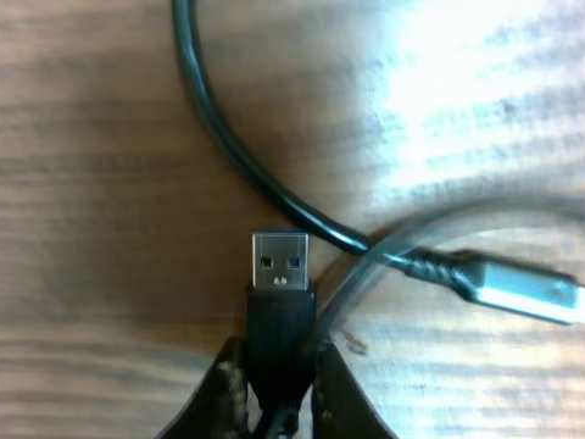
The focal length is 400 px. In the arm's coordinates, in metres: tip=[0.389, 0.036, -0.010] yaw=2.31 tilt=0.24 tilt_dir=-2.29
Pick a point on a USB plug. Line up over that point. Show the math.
USB plug: pixel (278, 265)
Going straight down, the gripper lands at: (284, 360)
Error right in the image: about -0.001 m
Error up in the image: about 0.025 m
Image right, in the arm's axes = (cos(yaw), sin(yaw)) = (cos(2.31), sin(2.31)) = (-0.674, 0.739)
Image up, in the arm's axes = (-sin(yaw), cos(yaw)) = (-0.739, -0.674)
Move = error right * image right + error up * image up = -0.001 * (-0.674, 0.739) + 0.025 * (-0.739, -0.674) = (-0.018, -0.018) m
Goal = tip + move = (0.389, 0.036) + (-0.018, -0.018) = (0.371, 0.018) m
Length of the move = sqrt((-0.018)^2 + (-0.018)^2) = 0.025 m
Lined up before the move (within 0.02 m)? 0.025 >= 0.02, so no
